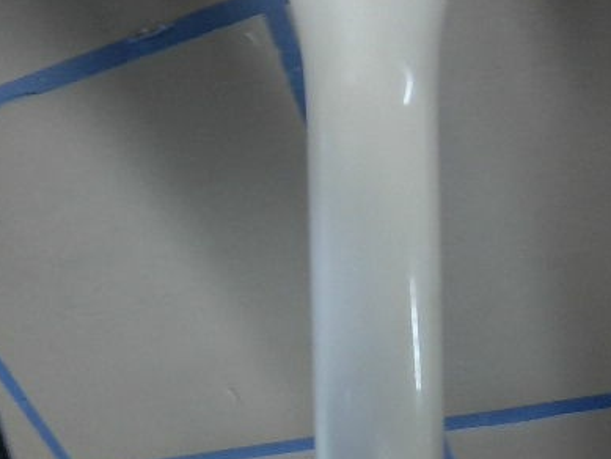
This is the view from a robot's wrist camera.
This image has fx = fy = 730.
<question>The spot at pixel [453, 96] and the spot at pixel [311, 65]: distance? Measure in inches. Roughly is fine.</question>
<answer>7 in.</answer>
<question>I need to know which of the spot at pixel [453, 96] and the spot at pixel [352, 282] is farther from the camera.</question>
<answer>The spot at pixel [453, 96].</answer>
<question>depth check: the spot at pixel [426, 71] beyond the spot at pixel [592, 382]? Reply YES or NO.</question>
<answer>NO.</answer>
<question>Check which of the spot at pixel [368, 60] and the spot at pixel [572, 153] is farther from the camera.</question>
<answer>The spot at pixel [572, 153].</answer>
